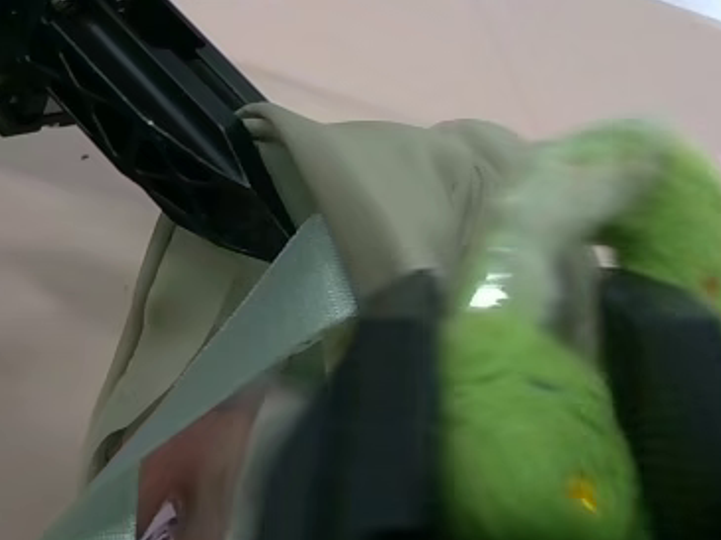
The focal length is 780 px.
the fuzzy keychain at (542, 432) camera range: 69 millimeters
deeper of the surface at (473, 270) and the surface at (153, 513): The surface at (153, 513)
more distant: the surface at (455, 440) or the surface at (119, 157): The surface at (119, 157)
distance camera to the surface at (465, 505): 67 millimeters
camera range to the surface at (714, 341): 72 millimeters
